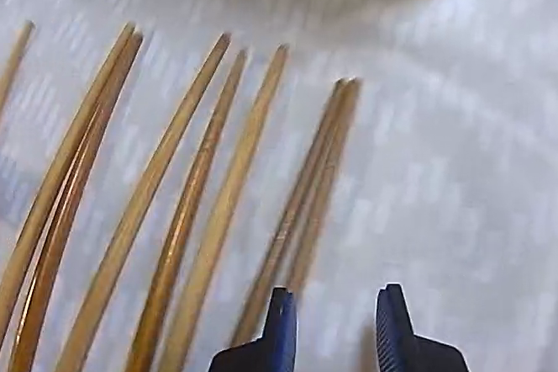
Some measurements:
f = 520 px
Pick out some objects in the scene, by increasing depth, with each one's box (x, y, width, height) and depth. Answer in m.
- wooden chopstick: [230, 79, 118, 268], 0.156 m
- wooden chopstick: [287, 79, 74, 219], 0.161 m

